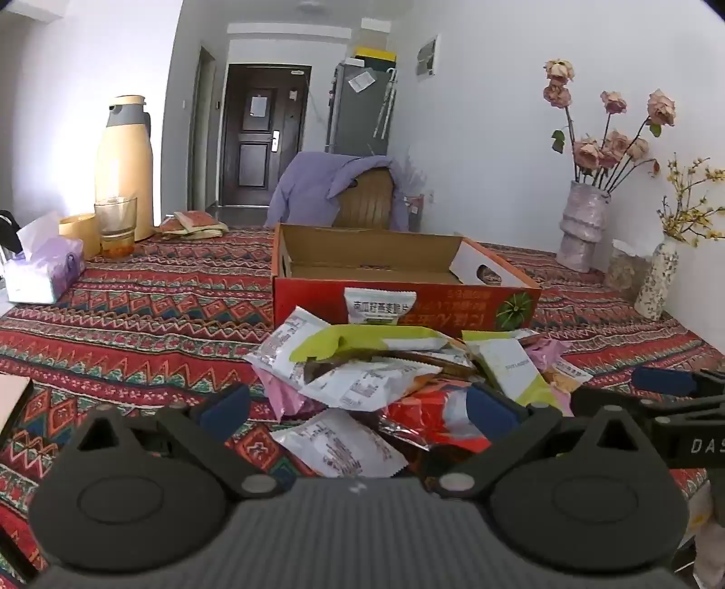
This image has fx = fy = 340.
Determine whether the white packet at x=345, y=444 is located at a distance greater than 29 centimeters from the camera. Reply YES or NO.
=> NO.
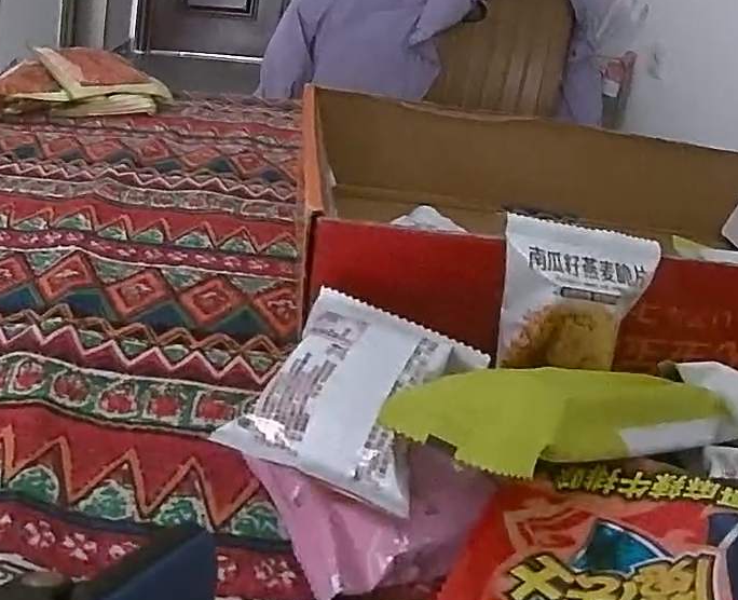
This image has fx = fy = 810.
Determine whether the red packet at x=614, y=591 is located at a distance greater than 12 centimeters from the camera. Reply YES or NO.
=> YES.
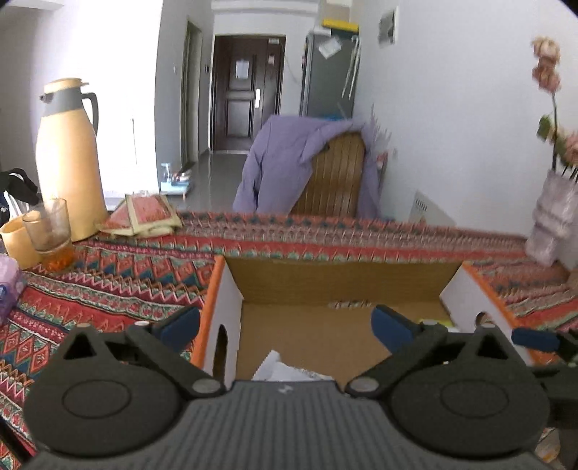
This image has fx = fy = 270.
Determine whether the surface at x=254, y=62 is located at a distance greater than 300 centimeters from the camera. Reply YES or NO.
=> YES.
